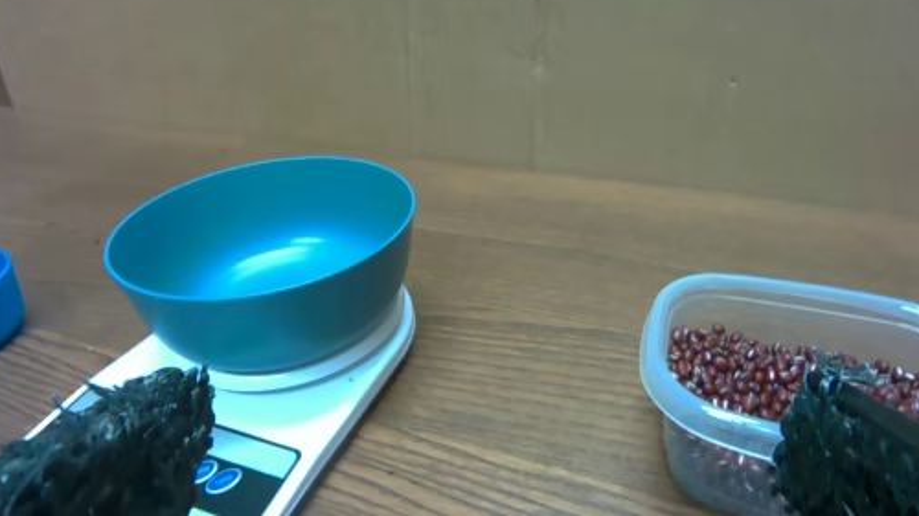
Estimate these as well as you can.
If the camera pans right, will the bowl at 260,258 drift toward the middle of the frame?
no
If this photo were cut into a left photo and a right photo, which one, left or right, would the bowl at 260,258 mostly be missing from?
right
